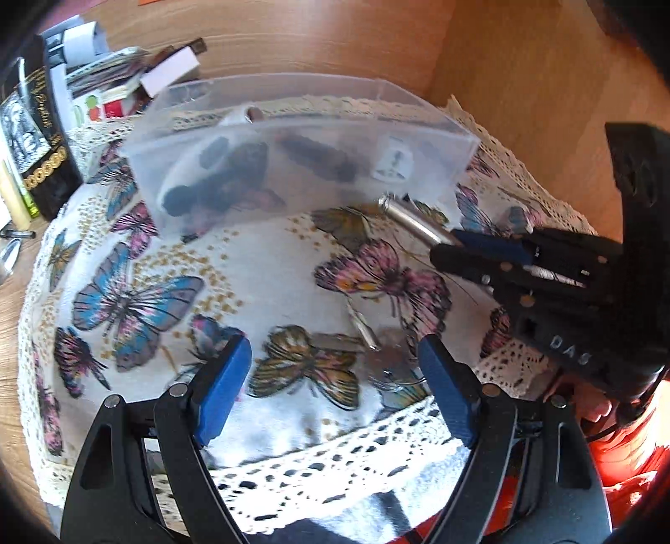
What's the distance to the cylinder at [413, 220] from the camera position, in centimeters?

15.2 centimeters

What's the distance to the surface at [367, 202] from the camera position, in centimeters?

19.9 centimeters

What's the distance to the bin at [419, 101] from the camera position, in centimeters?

21.2 centimeters

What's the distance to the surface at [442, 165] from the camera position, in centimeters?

19.1 centimeters

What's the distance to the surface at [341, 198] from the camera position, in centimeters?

18.4 centimeters

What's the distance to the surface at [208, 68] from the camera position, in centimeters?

25.0 centimeters

